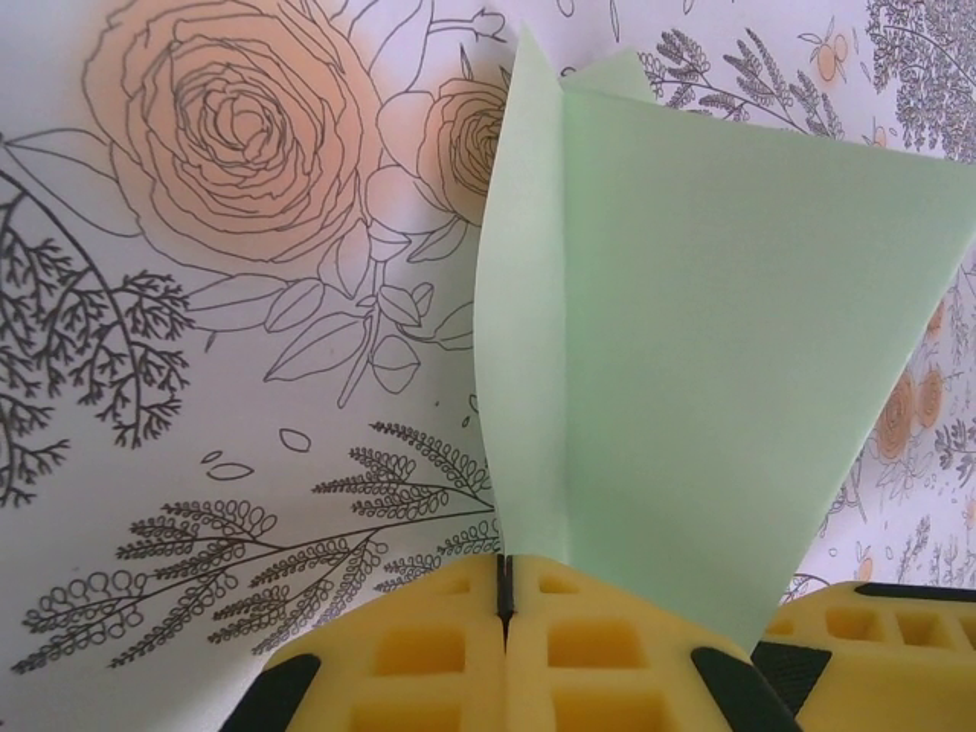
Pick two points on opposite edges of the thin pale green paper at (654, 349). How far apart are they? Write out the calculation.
Real span ≈ 6.7 cm
Opposite edges: (476, 298), (876, 413)
Span in pixels = sqrt((876 - 476)^2 + (413 - 298)^2) = 416 px
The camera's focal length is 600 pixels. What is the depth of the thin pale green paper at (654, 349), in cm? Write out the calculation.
Distance from the camera = focal length * real span / span in pixels = 600 * 6.7 / 416 = 9.7 cm
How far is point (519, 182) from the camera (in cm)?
10.8
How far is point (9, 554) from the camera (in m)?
0.07
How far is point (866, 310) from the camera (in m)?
0.09
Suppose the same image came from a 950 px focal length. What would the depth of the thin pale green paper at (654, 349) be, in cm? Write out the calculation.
Distance from the camera = focal length * real span / span in pixels = 950 * 6.7 / 416 = 15.3 cm
